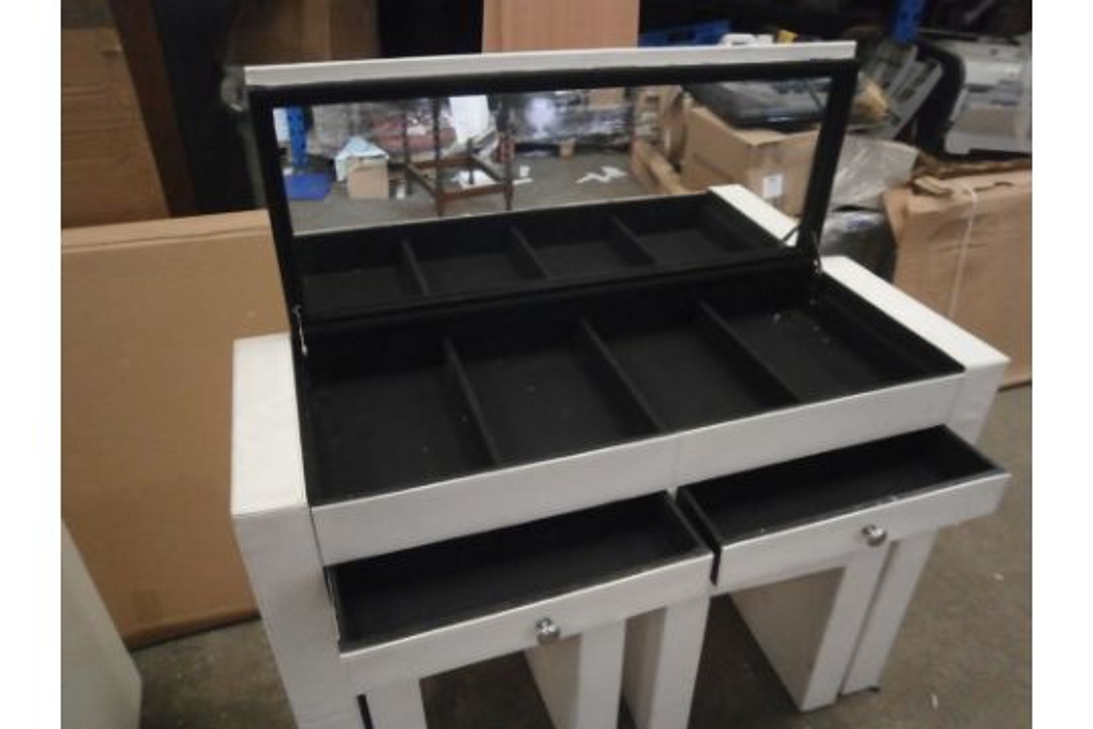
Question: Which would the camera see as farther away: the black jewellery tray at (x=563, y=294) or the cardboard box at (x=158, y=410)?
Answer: The cardboard box

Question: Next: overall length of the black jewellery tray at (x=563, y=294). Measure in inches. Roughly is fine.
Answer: 34 in

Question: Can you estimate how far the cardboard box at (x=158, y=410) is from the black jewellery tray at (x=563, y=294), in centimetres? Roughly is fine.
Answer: 66 cm

